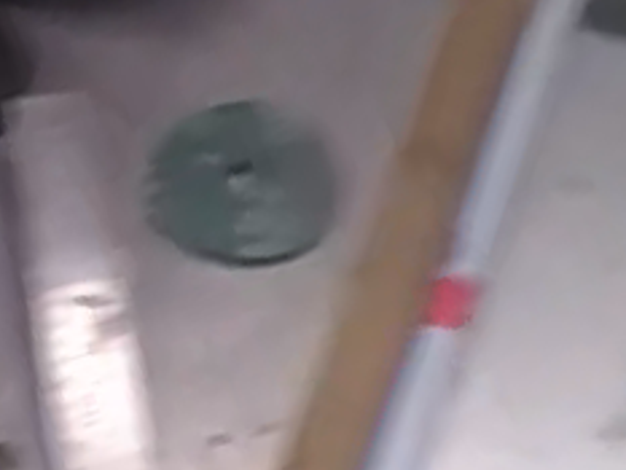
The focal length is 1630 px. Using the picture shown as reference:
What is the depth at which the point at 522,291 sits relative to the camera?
73.4 cm

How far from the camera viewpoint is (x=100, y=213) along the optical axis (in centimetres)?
74.4

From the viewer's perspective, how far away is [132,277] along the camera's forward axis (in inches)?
28.88

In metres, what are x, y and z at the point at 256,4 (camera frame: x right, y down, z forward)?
(-0.029, -0.116, 0.822)

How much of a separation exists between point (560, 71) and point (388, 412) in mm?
213

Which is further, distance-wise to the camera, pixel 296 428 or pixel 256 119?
pixel 256 119

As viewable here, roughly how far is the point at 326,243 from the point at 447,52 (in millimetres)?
114

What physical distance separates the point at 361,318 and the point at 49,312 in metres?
0.136

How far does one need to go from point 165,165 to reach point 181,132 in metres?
0.021

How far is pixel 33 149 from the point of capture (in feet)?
2.478

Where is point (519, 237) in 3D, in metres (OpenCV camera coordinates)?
(0.091, 0.001, 0.744)

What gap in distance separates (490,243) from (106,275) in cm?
17.0

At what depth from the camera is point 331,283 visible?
741 millimetres

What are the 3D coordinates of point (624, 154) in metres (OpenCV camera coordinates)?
(0.143, -0.037, 0.782)

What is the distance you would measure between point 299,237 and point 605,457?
0.563 ft

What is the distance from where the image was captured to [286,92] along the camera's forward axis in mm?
810

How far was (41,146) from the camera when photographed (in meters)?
0.757

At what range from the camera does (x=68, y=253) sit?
72.4cm

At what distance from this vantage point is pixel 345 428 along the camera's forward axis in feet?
2.253
